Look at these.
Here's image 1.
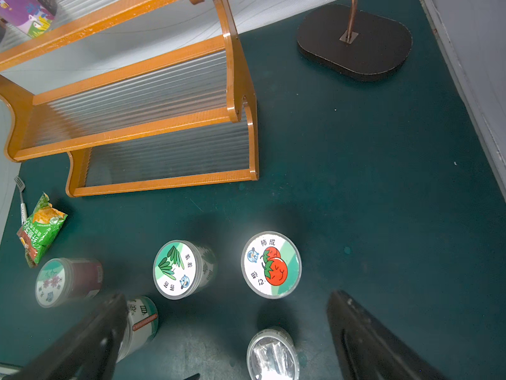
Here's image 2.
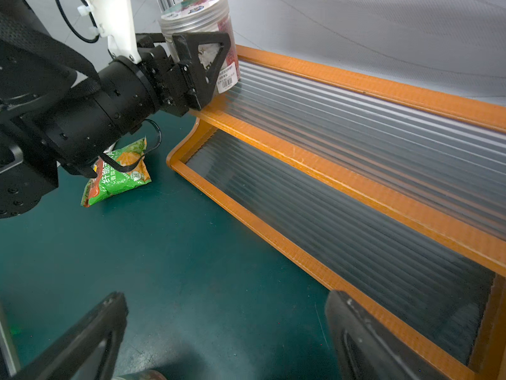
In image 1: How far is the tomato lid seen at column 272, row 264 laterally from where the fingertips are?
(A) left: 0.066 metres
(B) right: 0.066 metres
B

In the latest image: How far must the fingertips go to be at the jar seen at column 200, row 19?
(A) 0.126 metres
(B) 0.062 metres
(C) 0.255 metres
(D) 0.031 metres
C

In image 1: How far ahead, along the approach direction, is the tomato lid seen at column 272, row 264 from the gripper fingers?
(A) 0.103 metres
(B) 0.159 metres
B

